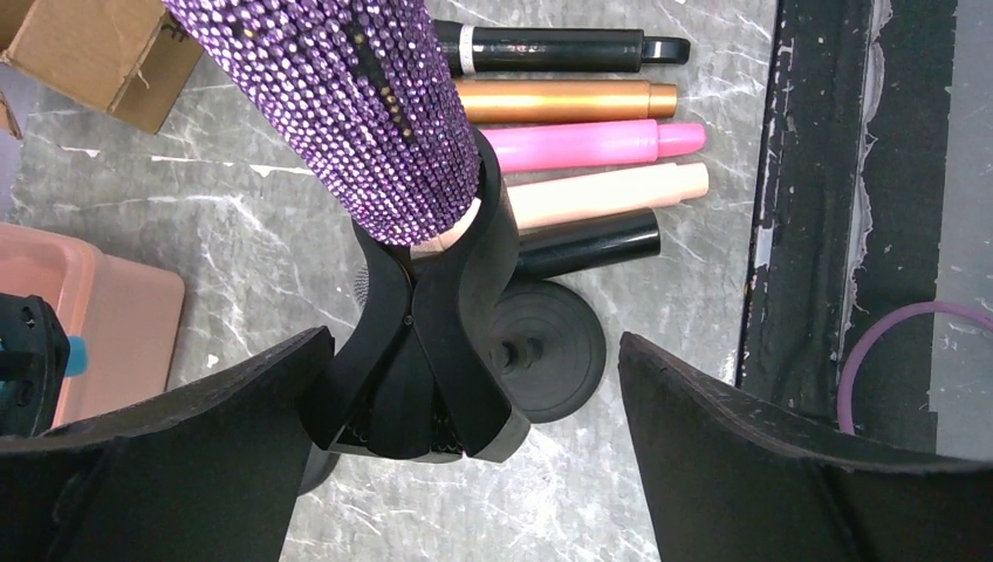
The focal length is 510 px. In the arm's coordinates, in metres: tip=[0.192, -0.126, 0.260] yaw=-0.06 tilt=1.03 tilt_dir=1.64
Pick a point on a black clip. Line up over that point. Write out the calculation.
Black clip: at (404, 401)
Spot straight below the gripper: (474, 343)
Gap right in the picture ≈ -0.012 m
Gap up in the picture ≈ -0.015 m
Picture right, in the arm's axes = (cos(yaw), sin(yaw)) = (cos(-0.06), sin(-0.06)) = (0.998, -0.060)
Picture up, in the arm's axes = (-sin(yaw), cos(yaw)) = (0.060, 0.998)
Move = gap right × picture right + gap up × picture up = -0.012 × (0.998, -0.060) + (-0.015) × (0.060, 0.998) = (-0.013, -0.014) m
New position = tip + move = (0.192, -0.126) + (-0.013, -0.014) = (0.179, -0.140) m
Length of the move = √((-0.013)² + (-0.014)²) = 0.019 m
Already lined up (within 0.02 m)? 0.019 < 0.02, so yes
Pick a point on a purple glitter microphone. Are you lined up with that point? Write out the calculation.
Purple glitter microphone: at (336, 64)
Spot straight below the gripper: (474, 343)
Gap right in the picture ≈ -0.006 m
Gap up in the picture ≈ 0.046 m
Picture right, in the arm's axes = (cos(yaw), sin(yaw)) = (cos(-0.06), sin(-0.06)) = (0.998, -0.060)
Picture up, in the arm's axes = (-sin(yaw), cos(yaw)) = (0.060, 0.998)
Move = gap right × picture right + gap up × picture up = -0.006 × (0.998, -0.060) + 0.046 × (0.060, 0.998) = (-0.003, 0.046) m
New position = tip + move = (0.192, -0.126) + (-0.003, 0.046) = (0.189, -0.080) m
Length of the move = √((-0.003)² + 0.046²) = 0.046 m
Lined up (within 0.02 m)? 0.046 ≥ 0.02, so no
